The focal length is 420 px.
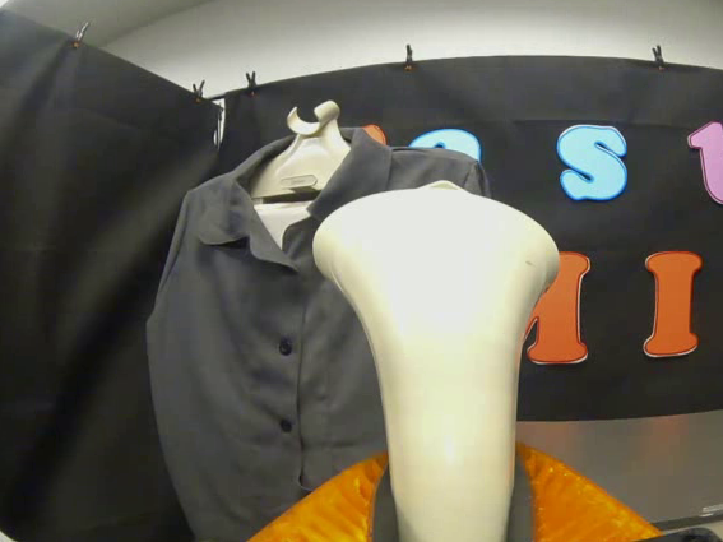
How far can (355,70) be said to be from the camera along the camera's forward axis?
1.392 m

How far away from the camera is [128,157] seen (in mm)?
1110

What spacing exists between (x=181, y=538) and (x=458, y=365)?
1235 mm

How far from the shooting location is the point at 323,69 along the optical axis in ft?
4.983

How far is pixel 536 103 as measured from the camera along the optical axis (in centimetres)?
111.3

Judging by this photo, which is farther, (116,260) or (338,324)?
(116,260)

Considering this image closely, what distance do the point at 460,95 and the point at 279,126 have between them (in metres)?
0.685

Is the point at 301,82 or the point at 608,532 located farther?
the point at 301,82

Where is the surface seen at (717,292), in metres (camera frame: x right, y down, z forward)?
(0.979, 0.067, 0.855)

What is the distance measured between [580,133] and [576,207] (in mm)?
275

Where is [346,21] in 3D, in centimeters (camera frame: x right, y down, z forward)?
(-17.2, -154.7, 189.9)

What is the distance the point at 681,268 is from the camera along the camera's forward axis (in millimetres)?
903

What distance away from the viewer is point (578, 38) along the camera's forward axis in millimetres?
1443

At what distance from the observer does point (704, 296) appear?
0.870 metres

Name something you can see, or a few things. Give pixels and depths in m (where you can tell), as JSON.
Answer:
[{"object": "pale hanger", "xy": [305, 154]}, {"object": "cream garment steamer", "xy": [444, 336], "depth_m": 0.120}, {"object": "dark grey buttoned shirt", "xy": [254, 364], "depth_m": 0.469}]

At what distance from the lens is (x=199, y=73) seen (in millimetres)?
2229

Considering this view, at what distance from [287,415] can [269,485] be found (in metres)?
0.113

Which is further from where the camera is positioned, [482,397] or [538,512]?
[482,397]
